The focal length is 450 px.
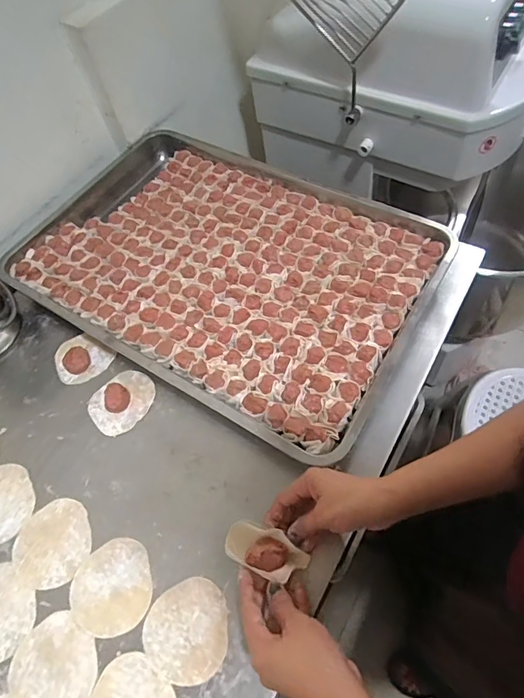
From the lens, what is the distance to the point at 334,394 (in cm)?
53.9

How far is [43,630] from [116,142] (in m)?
0.715

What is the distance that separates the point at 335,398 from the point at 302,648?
24.2cm

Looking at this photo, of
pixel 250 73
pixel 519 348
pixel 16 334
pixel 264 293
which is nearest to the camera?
pixel 264 293

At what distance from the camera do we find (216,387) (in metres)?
0.559

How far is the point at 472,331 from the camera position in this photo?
1.220 metres

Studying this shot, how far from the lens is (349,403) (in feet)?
1.727

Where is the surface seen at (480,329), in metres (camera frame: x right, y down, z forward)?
(0.611, -0.056, 1.212)

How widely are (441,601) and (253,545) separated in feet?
2.848

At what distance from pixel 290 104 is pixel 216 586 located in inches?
32.29

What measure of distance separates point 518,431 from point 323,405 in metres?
0.214

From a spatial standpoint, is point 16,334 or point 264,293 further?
point 16,334

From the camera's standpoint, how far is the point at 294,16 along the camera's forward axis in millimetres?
687

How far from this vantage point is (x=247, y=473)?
534 millimetres

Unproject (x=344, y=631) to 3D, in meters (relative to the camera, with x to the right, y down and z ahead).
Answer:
(0.195, 0.655, 1.086)

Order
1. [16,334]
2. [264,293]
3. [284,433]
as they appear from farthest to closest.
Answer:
1. [16,334]
2. [264,293]
3. [284,433]

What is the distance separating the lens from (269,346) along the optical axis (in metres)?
0.577

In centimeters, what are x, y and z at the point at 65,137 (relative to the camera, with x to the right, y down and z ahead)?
(-33.6, -36.3, 75.7)

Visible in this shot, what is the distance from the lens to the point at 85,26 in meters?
0.627

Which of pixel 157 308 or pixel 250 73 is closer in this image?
pixel 157 308

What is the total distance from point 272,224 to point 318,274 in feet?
0.415

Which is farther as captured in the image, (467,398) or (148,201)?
(467,398)

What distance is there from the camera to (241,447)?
55.1cm
